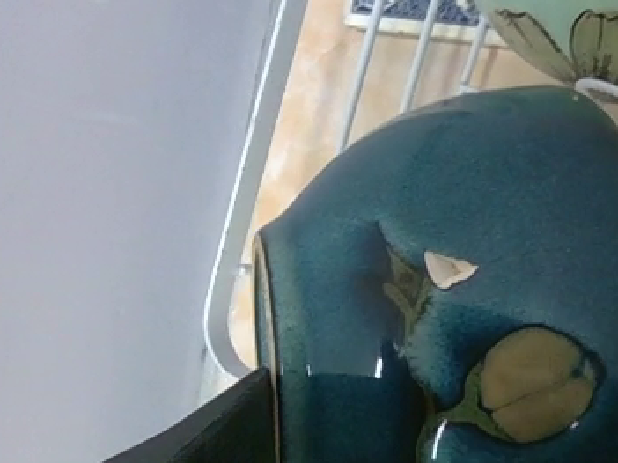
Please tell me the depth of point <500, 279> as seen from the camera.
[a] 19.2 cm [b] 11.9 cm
[b]
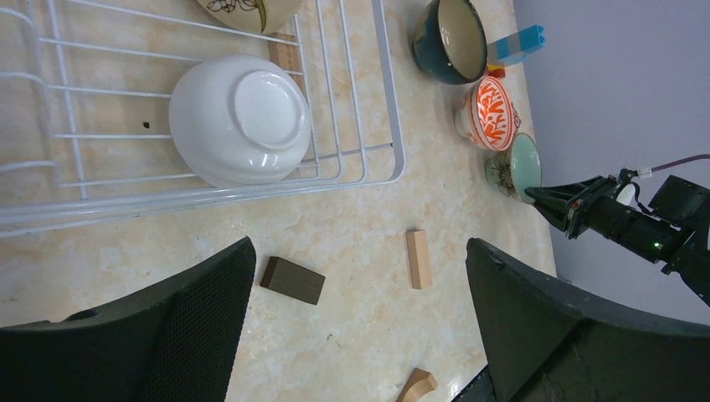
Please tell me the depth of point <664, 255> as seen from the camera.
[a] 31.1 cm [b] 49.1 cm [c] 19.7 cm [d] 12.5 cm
[b]
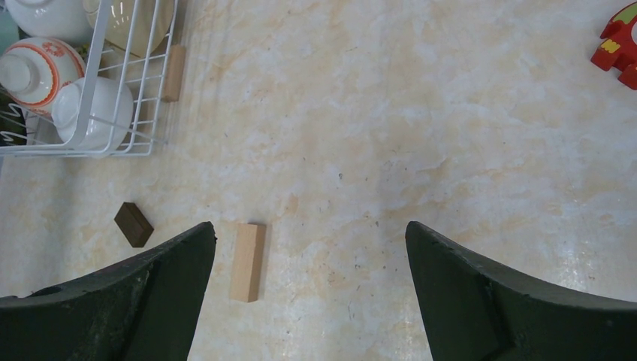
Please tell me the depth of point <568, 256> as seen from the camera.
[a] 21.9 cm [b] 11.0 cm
[a]
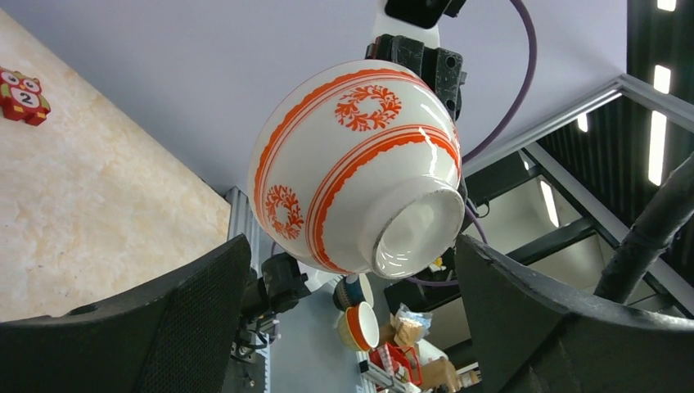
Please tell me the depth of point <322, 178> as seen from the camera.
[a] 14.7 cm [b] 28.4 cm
[a]
